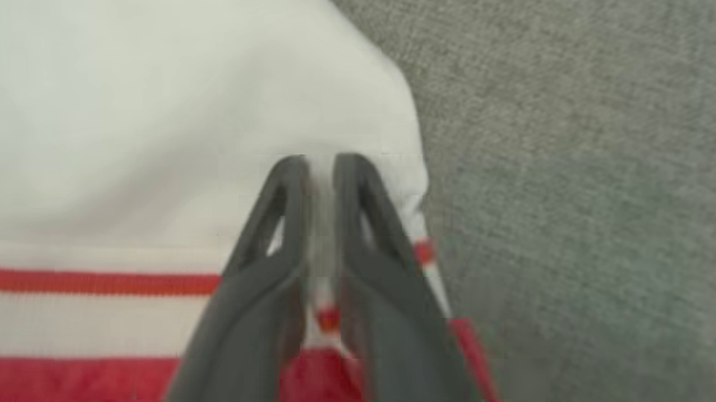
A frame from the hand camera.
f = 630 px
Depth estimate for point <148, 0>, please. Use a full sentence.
Point <148, 0> appears at a camera distance of 4.0 in.
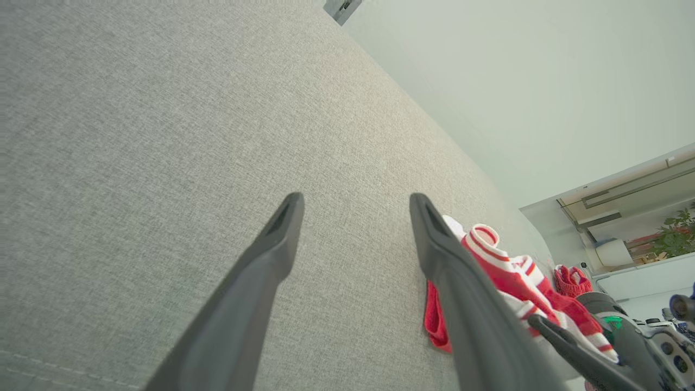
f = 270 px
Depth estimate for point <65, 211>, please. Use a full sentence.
Point <65, 211> appears at a camera distance of 4.8 in.
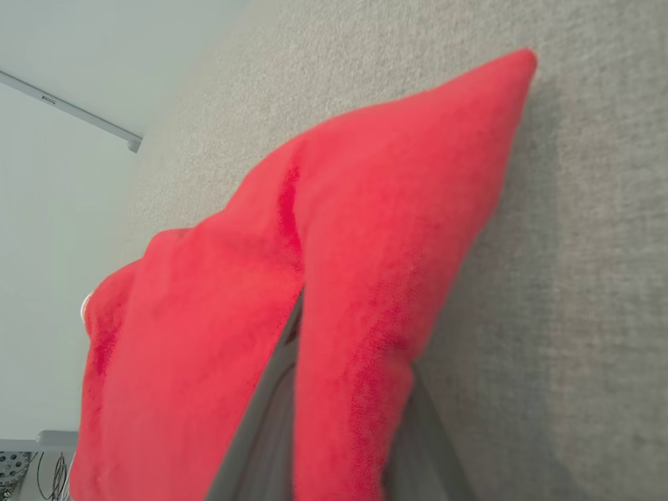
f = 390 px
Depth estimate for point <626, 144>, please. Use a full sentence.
Point <626, 144> appears at a camera distance of 3.3 in.
